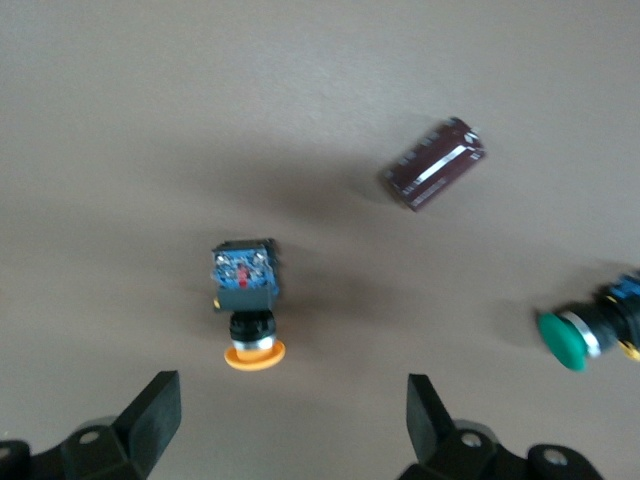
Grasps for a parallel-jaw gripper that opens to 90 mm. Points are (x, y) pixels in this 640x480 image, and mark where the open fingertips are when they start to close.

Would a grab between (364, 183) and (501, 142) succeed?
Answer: Yes

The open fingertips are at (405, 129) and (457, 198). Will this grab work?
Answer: Yes

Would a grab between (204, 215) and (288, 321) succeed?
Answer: No

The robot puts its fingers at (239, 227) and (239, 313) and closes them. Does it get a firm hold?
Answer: No

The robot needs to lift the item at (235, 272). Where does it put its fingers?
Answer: [[207, 271], [295, 270]]

